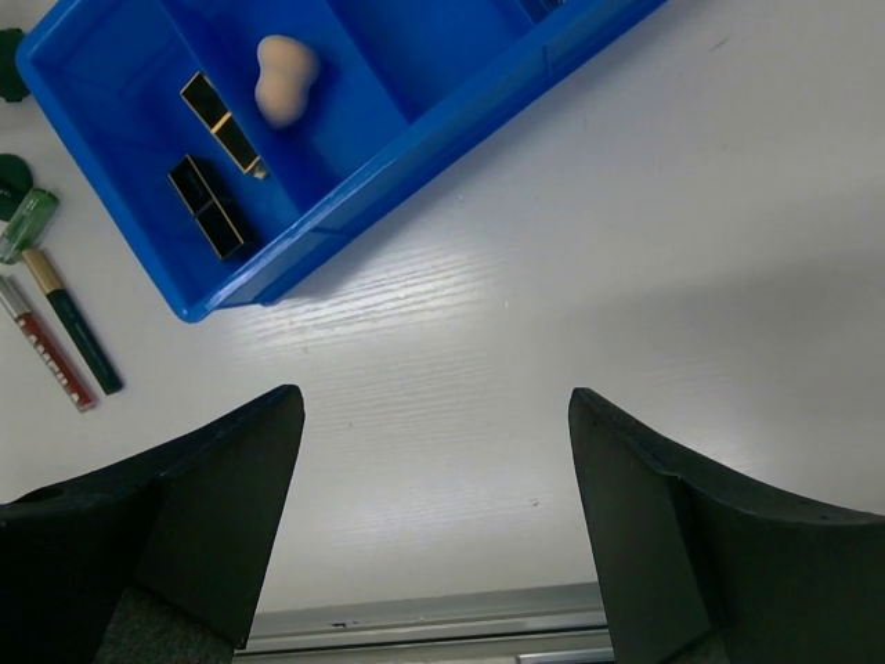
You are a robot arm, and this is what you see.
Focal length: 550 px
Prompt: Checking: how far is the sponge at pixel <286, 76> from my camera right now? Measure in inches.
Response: about 13.2 in

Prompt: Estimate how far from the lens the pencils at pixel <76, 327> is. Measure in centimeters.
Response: about 42.4 cm

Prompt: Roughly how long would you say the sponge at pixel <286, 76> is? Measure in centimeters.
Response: about 5.3 cm

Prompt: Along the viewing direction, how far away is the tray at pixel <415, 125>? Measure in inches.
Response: about 10.8 in

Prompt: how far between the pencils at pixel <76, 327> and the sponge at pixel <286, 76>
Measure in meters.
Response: about 0.264 m

